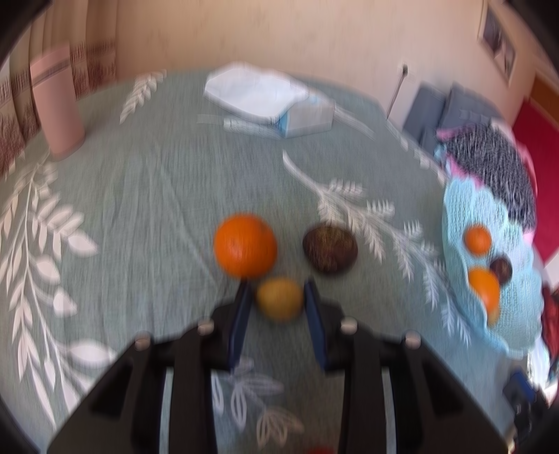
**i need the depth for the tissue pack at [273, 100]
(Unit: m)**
0.208 meters

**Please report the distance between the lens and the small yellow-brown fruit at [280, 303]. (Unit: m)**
0.107 meters

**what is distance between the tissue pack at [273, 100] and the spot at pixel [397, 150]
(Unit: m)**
0.216 meters

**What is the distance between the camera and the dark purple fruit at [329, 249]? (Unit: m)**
0.132 meters

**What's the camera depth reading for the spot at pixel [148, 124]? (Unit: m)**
0.220 meters

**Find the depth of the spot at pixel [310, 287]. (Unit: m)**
0.110 meters

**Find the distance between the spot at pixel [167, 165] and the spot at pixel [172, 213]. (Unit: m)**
0.061 meters

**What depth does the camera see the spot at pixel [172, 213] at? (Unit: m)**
0.150 meters

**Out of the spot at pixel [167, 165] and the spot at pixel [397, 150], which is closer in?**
The spot at pixel [167, 165]

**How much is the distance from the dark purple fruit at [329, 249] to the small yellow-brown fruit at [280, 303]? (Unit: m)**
0.048 meters

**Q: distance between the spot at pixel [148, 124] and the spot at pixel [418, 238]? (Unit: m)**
0.346 meters

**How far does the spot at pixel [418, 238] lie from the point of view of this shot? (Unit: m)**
0.184 meters

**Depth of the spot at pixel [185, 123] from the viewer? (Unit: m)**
0.226 meters

